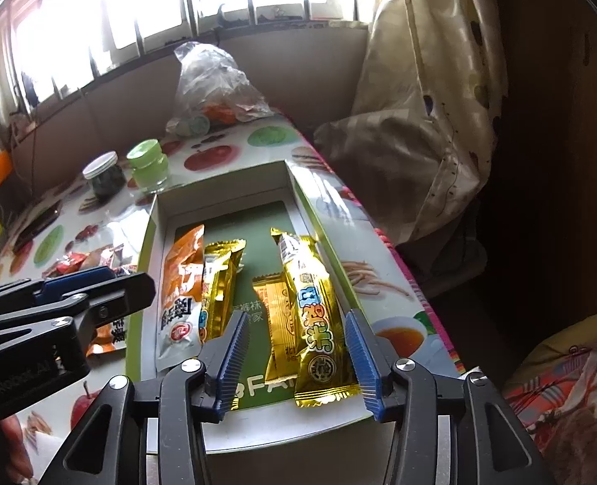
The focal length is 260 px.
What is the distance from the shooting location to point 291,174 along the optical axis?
24.6 cm

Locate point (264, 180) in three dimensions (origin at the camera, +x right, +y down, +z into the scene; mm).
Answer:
(-37, -68, 270)

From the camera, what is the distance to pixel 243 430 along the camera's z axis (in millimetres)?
118

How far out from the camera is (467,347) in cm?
57.2

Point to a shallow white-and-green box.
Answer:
(147, 254)

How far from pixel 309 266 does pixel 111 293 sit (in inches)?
4.59

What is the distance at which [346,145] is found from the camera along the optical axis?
563mm

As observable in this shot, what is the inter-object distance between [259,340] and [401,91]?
0.641 meters

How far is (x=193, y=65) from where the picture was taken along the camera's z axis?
0.363 m

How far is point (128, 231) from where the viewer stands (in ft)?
0.871

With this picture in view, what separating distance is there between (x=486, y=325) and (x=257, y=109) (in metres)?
0.844

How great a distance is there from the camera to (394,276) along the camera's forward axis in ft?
0.623

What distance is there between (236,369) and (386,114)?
0.572 metres

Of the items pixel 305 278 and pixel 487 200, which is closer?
pixel 305 278

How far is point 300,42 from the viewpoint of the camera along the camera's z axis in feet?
1.609

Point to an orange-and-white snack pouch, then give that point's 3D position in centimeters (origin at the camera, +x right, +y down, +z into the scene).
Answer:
[180,291], at (-8.6, 3.5, 16.9)

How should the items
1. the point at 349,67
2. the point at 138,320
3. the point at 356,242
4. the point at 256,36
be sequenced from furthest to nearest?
the point at 349,67
the point at 256,36
the point at 356,242
the point at 138,320

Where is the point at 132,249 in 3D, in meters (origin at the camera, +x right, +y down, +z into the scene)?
(-0.185, 0.006, 0.242)

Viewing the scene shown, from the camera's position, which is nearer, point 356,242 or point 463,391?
point 463,391
